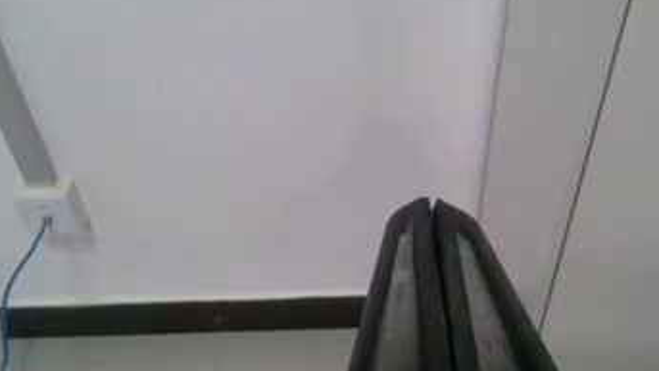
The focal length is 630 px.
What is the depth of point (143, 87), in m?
0.600
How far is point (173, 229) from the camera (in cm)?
71.7
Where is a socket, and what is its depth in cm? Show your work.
Pixel: (56, 202)
Edge pixels: (24, 220), (81, 203)
Apparent size = √((81 − 24)² + (220 − 203)²) = 59 px
True size ≈ 6.4 cm
Distance from the camera = focal length × true size ÷ apparent size = 630 × 6.4 ÷ 59 = 68.3 cm
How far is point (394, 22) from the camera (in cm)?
57.3
